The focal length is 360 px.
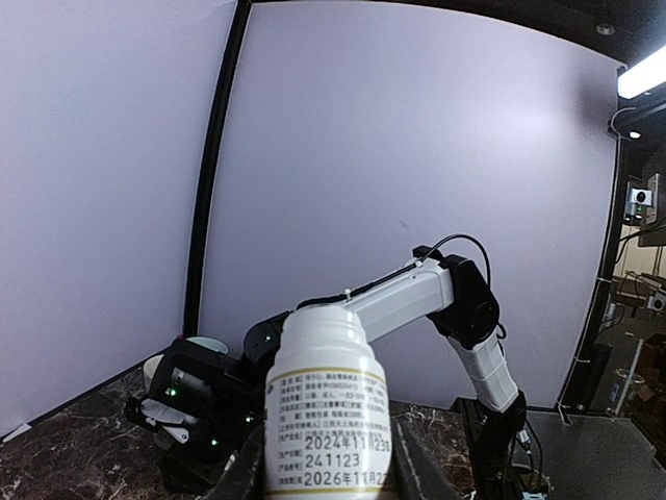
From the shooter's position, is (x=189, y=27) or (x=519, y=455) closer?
(x=519, y=455)

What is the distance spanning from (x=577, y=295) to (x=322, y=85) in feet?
2.609

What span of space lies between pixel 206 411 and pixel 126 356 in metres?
0.502

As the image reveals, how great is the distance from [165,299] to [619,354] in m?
1.183

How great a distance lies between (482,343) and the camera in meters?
0.440

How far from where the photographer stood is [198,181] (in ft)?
2.871

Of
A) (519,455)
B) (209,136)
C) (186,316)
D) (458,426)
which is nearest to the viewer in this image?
(519,455)

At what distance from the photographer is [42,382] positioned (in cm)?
45.2

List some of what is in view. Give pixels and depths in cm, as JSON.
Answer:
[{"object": "bottle", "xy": [328, 417], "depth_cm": 7.6}]

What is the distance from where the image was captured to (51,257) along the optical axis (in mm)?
467

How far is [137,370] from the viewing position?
2.205 ft

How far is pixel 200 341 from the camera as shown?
30.60 inches

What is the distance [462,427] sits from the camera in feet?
2.162

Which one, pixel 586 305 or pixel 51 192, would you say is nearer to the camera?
pixel 51 192

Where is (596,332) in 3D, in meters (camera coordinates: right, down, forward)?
(0.669, 0.200, 0.684)

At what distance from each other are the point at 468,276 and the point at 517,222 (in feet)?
1.425

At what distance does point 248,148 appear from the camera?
2.815 ft

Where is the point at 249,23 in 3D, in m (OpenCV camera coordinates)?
(-0.204, -0.618, 0.821)
